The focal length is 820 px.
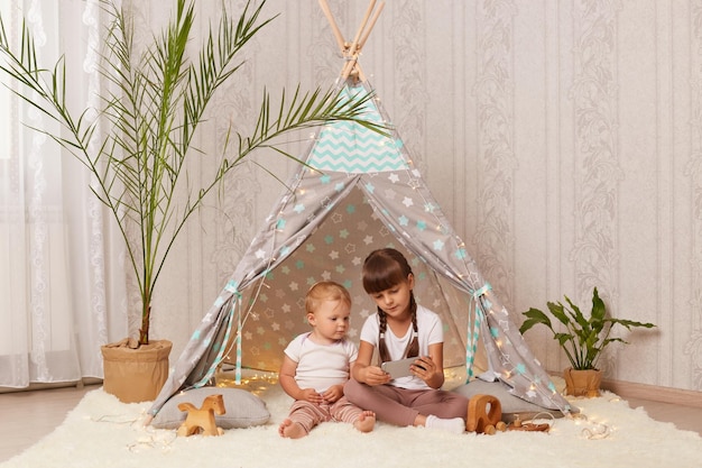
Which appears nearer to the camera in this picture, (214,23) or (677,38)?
(677,38)

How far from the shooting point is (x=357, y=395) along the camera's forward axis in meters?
2.85

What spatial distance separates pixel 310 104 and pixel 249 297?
0.81 metres

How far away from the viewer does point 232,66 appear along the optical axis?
13.8ft

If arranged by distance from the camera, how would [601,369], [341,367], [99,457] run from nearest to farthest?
[99,457]
[341,367]
[601,369]

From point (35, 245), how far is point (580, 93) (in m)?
2.47

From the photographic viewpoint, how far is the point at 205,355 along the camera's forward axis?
2961 millimetres

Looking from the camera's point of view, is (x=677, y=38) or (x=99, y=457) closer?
(x=99, y=457)

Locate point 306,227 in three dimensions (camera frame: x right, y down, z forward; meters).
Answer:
(-0.16, -0.02, 2.99)

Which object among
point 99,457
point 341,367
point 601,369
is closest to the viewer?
point 99,457

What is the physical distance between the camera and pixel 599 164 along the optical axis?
361 centimetres

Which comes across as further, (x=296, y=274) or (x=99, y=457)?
(x=296, y=274)

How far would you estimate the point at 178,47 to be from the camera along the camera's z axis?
313cm

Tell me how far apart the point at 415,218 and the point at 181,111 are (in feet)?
5.17

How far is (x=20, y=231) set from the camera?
3.49m

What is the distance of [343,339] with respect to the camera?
3.10 meters

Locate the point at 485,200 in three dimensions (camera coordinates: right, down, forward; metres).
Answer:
(0.65, -0.16, 4.01)

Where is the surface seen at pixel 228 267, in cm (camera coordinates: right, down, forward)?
(-62, 17, 418)

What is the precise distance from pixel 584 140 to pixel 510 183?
420mm

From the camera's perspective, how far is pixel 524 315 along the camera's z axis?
12.8ft

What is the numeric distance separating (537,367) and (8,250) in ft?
7.32

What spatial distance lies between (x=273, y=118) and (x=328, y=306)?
1.61 meters

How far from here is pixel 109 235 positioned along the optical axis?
3.79 m
